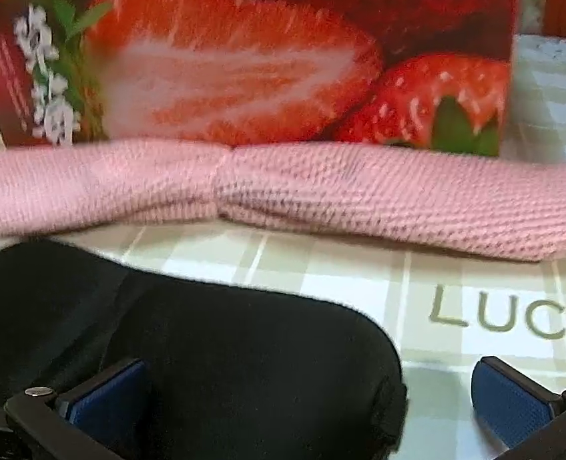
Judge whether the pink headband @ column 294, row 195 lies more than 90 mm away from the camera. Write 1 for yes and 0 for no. 1
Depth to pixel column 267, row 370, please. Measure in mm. 157 mm
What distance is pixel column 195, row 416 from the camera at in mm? 142 mm
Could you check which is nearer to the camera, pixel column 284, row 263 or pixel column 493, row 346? pixel column 493, row 346
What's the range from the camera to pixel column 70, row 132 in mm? 280 mm
